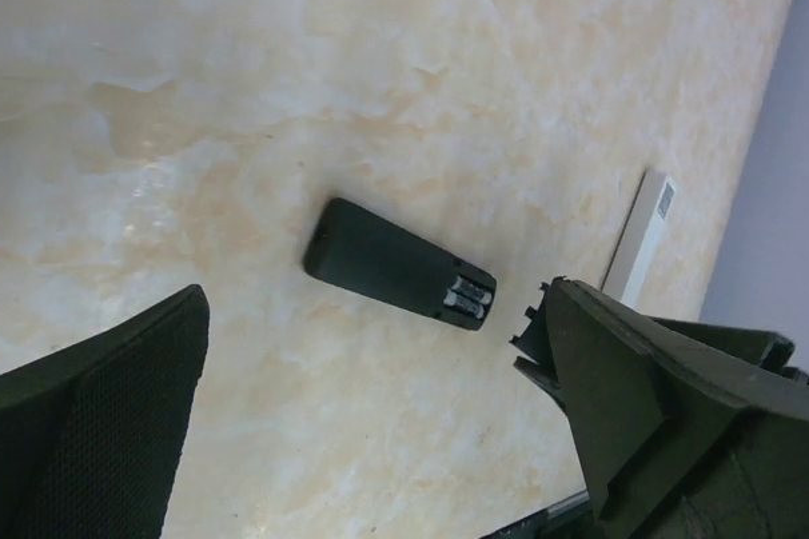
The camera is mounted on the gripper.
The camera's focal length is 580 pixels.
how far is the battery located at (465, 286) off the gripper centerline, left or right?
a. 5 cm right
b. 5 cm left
a. 5 cm right
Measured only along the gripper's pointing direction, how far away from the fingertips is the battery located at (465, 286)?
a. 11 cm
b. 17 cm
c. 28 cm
a. 11 cm
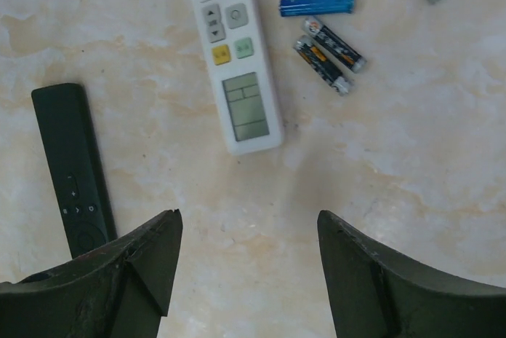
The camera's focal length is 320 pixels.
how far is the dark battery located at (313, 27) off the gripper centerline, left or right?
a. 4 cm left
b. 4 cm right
b. 4 cm right
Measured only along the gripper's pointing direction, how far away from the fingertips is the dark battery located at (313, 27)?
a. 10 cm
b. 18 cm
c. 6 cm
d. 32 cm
a. 10 cm
